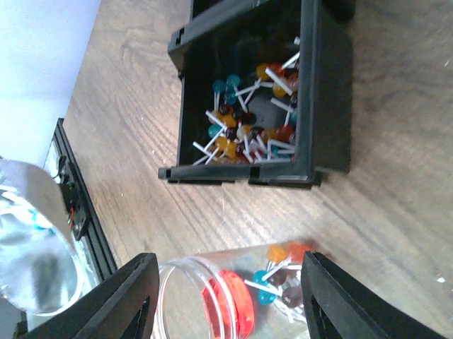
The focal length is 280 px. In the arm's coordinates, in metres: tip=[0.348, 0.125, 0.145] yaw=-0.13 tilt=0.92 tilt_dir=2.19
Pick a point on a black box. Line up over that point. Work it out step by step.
Black box: pixel (233, 35)
Spot straight below the gripper: (357, 245)
Error right in the image ~ -0.057 m
Error up in the image ~ 0.155 m
Image right, in the arm's axes = (cos(yaw), sin(yaw)) = (cos(-0.13), sin(-0.13)) = (0.992, -0.130)
Image up, in the arm's axes = (-sin(yaw), cos(yaw)) = (0.130, 0.992)
Move = error right * image right + error up * image up = -0.057 * (0.992, -0.130) + 0.155 * (0.130, 0.992) = (-0.036, 0.161) m
New position = tip + move = (0.348, 0.125) + (-0.036, 0.161) = (0.312, 0.286) m
Length of the move = sqrt((-0.036)**2 + 0.161**2) = 0.165 m
Lined up before the move (within 0.02 m)? 0.165 >= 0.02, so no
